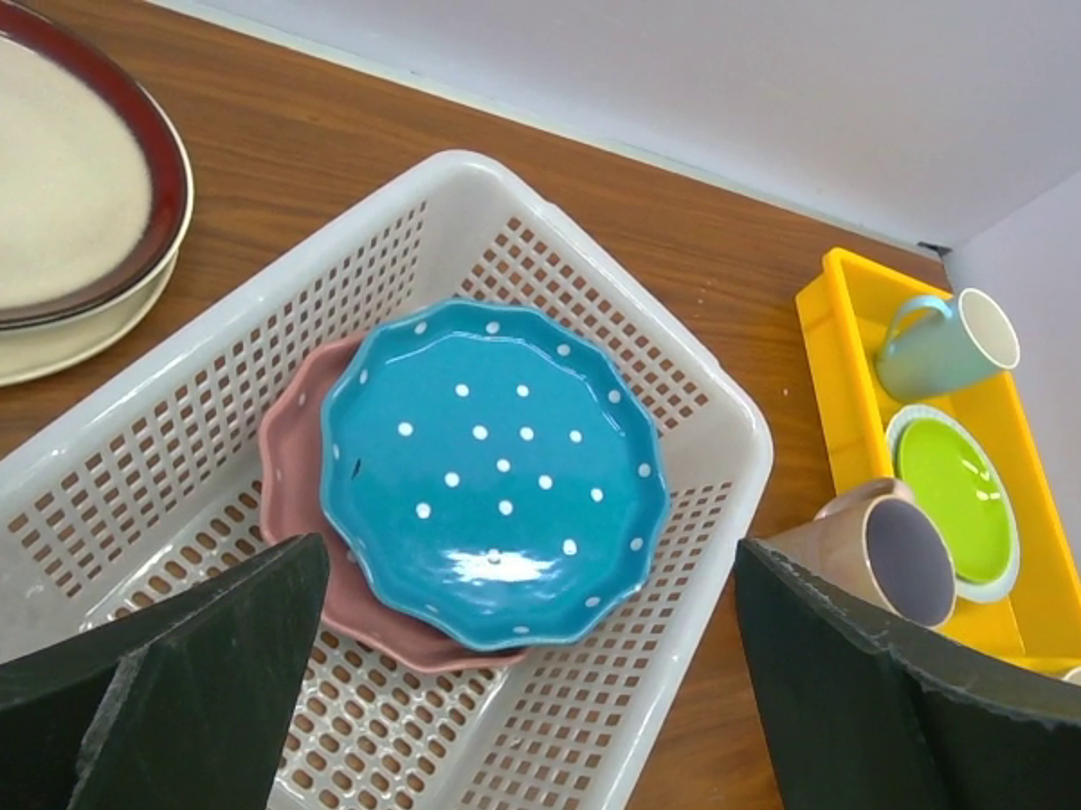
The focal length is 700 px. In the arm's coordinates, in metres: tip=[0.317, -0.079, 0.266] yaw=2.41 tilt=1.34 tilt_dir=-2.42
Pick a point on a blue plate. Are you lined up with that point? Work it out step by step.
Blue plate: at (496, 495)
Going straight down, the gripper lands at: (314, 689)
Offset right in the image ≈ 0.071 m
Offset up in the image ≈ 0.097 m
Image right, in the arm's axes = (cos(yaw), sin(yaw)) = (cos(2.41), sin(2.41)) = (-0.744, 0.668)
Image up, in the arm's axes = (-sin(yaw), cos(yaw)) = (-0.668, -0.744)
Move = offset right × image right + offset up × image up = 0.071 × (-0.744, 0.668) + 0.097 × (-0.668, -0.744) = (-0.118, -0.025) m
Goal = tip + move = (0.317, -0.079) + (-0.118, -0.025) = (0.199, -0.104) m
Length of the move = √((-0.118)² + (-0.025)²) = 0.121 m
Lined up (within 0.02 m)? 0.121 ≥ 0.02, so no
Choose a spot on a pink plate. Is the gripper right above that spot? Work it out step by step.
Pink plate: at (289, 436)
Going straight down, the gripper lands at: (314, 689)
Offset right in the image ≈ -0.036 m
Offset up in the image ≈ 0.112 m
Image right, in the arm's axes = (cos(yaw), sin(yaw)) = (cos(2.41), sin(2.41)) = (-0.744, 0.668)
Image up, in the arm's axes = (-sin(yaw), cos(yaw)) = (-0.668, -0.744)
Move = offset right × image right + offset up × image up = -0.036 × (-0.744, 0.668) + 0.112 × (-0.668, -0.744) = (-0.048, -0.107) m
Goal = tip + move = (0.317, -0.079) + (-0.048, -0.107) = (0.269, -0.186) m
Length of the move = √((-0.048)² + (-0.107)²) = 0.117 m
Lined up (within 0.02 m)? 0.117 ≥ 0.02, so no
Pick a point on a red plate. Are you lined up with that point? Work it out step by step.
Red plate: at (96, 67)
Going straight down, the gripper lands at: (314, 689)
Offset right in the image ≈ -0.174 m
Offset up in the image ≈ 0.315 m
Image right, in the arm's axes = (cos(yaw), sin(yaw)) = (cos(2.41), sin(2.41)) = (-0.744, 0.668)
Image up, in the arm's axes = (-sin(yaw), cos(yaw)) = (-0.668, -0.744)
Move = offset right × image right + offset up × image up = -0.174 × (-0.744, 0.668) + 0.315 × (-0.668, -0.744) = (-0.081, -0.351) m
Goal = tip + move = (0.317, -0.079) + (-0.081, -0.351) = (0.236, -0.430) m
Length of the move = √((-0.081)² + (-0.351)²) = 0.360 m
Lined up (within 0.02 m)? 0.360 ≥ 0.02, so no
